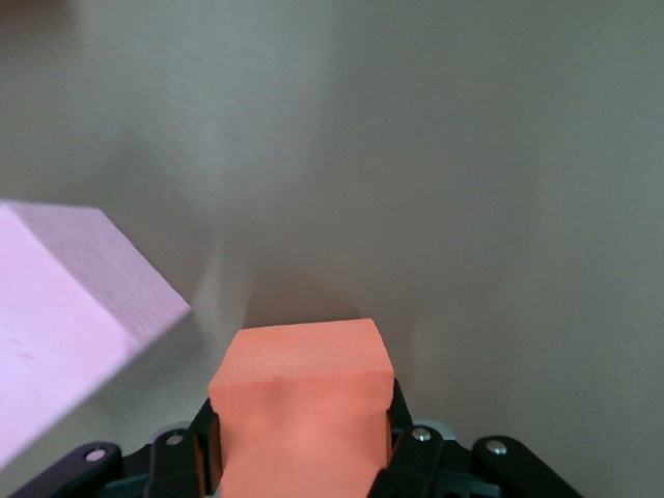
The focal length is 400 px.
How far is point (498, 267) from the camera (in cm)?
19.2
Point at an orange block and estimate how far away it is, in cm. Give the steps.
Position in the image: (301, 393)
Opposite edges: (214, 408), (387, 408)
Size in pixels = 387 - 214 = 173 px
Physical size ≈ 5.4 cm
Distance = focal length × physical size / size in pixels = 400 × 5.4 / 173 = 12.5 cm
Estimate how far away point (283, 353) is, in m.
0.14
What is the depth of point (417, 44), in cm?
18.3
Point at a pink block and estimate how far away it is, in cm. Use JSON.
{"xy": [84, 303], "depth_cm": 12.2}
